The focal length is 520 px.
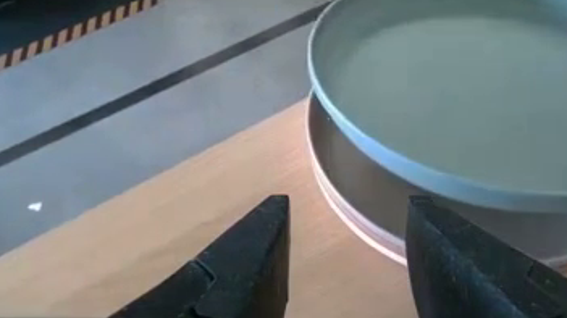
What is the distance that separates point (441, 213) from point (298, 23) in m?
2.081

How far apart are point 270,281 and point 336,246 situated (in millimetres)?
197

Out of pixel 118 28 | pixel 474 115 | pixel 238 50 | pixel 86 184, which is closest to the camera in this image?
pixel 474 115

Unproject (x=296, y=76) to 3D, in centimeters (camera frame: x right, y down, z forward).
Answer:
(4.8, -30.0, 188.6)

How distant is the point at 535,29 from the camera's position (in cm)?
29.6

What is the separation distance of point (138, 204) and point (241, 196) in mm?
60

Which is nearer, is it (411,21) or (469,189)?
(469,189)

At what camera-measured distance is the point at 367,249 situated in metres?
0.268

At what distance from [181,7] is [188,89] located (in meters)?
0.556

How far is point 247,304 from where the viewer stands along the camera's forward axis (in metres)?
0.064

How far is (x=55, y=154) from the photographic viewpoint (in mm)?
1798

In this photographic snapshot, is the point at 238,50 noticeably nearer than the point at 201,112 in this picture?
No

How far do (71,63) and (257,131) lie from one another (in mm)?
2002

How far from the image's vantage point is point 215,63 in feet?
6.542

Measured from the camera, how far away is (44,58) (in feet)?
7.094

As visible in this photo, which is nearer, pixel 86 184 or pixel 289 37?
pixel 86 184

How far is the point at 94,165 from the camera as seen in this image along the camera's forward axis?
174.0 cm

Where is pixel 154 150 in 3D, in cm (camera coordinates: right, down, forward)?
(-42.4, -2.9, 174.6)

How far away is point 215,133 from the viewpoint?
1.756 metres

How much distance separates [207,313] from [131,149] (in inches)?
69.89

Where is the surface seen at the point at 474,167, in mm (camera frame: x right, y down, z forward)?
(87, 4, 236)

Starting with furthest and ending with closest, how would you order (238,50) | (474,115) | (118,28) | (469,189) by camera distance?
(118,28) → (238,50) → (474,115) → (469,189)

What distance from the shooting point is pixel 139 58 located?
2.082 meters
